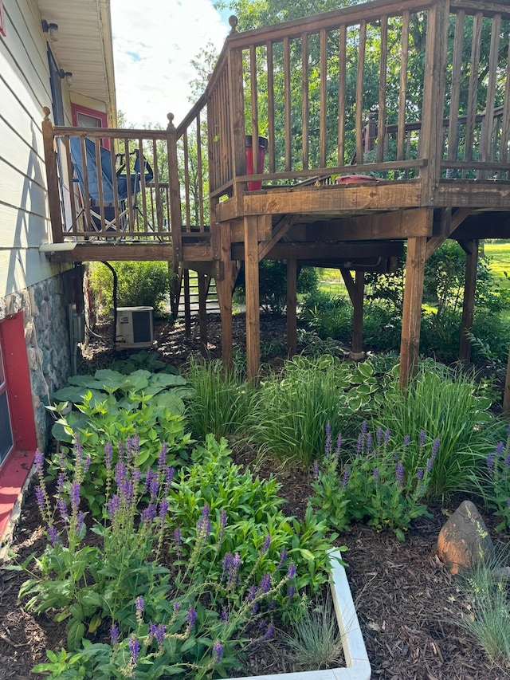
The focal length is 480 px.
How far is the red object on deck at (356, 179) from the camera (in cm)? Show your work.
Edge pixels: (334, 180), (376, 178)
Real size ≈ 33.4 cm
Apparent size = √((376 - 334)² + (180 - 178)²) = 42 px
Depth = focal length · real size / apparent size = 480 · 33.4 / 42 = 381.7 cm
